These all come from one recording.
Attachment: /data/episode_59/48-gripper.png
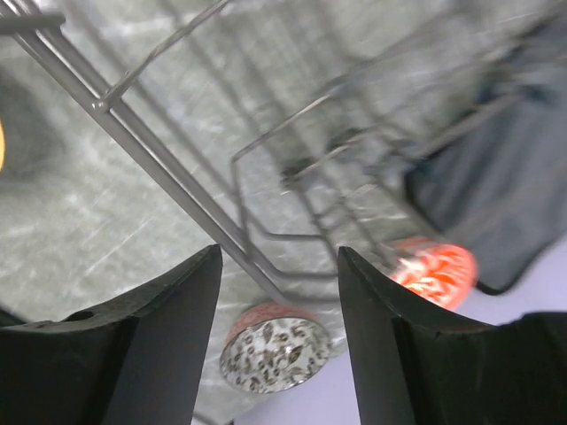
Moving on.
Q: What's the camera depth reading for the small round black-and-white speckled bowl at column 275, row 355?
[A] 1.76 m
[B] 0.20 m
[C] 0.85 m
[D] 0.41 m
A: D
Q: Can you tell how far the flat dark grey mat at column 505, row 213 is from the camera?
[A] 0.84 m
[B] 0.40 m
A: B
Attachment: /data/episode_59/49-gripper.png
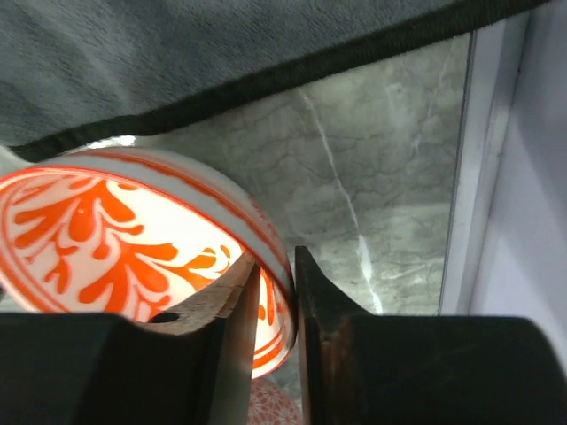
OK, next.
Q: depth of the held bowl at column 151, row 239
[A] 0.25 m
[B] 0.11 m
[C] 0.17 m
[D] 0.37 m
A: C
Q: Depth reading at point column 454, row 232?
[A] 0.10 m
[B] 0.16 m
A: B
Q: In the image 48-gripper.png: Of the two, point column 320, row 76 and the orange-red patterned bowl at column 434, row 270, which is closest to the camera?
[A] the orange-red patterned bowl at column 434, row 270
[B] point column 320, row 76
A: B
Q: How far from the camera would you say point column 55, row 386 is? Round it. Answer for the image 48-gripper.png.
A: 0.05 m
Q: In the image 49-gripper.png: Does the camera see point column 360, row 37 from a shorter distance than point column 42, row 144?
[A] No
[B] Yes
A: B
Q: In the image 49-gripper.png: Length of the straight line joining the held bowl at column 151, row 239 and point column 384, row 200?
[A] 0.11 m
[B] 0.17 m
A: A
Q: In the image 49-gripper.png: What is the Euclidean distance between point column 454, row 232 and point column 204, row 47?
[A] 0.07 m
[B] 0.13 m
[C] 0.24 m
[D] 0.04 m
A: B
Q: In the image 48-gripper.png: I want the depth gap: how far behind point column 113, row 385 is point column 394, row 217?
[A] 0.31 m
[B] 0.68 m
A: A
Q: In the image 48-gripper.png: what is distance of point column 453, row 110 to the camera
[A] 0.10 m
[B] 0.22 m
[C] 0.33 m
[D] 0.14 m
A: C
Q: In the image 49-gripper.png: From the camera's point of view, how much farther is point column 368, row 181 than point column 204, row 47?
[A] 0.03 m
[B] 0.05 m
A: A
